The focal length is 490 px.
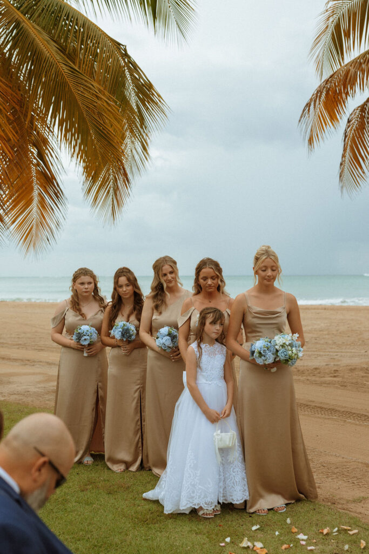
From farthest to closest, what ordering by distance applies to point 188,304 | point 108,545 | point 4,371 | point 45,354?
point 45,354 > point 4,371 > point 188,304 > point 108,545

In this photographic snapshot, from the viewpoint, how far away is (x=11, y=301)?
43750 millimetres

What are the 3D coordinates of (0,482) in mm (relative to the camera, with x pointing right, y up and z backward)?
(-535, -598, -1439)

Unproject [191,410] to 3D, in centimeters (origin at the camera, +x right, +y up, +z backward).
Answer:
(7, -132, -489)

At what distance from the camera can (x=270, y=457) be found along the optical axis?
492 centimetres

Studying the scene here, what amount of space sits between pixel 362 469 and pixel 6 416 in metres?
5.50

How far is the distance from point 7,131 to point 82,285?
2234 millimetres

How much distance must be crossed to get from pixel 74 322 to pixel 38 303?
32881 mm

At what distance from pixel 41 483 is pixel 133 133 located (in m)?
5.78

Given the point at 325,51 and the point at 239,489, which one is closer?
the point at 239,489

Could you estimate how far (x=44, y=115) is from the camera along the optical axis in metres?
5.55

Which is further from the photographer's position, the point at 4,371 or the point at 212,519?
the point at 4,371

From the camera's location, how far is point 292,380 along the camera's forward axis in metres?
5.16

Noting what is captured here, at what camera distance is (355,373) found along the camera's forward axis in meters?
12.0

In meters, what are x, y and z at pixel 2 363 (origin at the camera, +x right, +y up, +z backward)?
(-5.05, -2.40, -13.72)

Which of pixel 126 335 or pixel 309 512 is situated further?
pixel 126 335

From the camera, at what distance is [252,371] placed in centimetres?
504

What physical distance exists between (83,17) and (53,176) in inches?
81.6

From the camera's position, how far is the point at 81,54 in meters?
6.31

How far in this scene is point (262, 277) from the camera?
16.5 feet

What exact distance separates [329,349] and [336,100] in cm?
878

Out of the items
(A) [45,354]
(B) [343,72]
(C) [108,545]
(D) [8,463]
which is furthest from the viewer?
(A) [45,354]

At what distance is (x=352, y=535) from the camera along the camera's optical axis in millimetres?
4301
